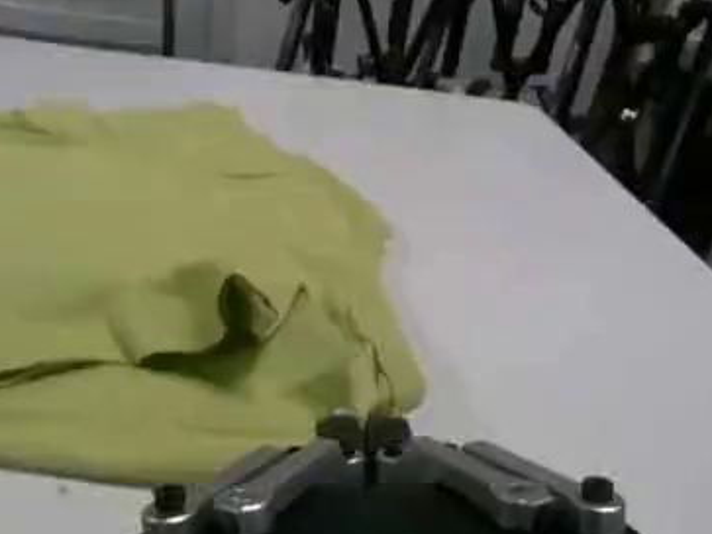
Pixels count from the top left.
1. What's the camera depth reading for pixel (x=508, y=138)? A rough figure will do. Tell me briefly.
24 in.
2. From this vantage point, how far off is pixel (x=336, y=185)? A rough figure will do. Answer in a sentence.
I'd say 17 in.
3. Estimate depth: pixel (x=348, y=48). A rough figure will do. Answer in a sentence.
It's 60 in away.
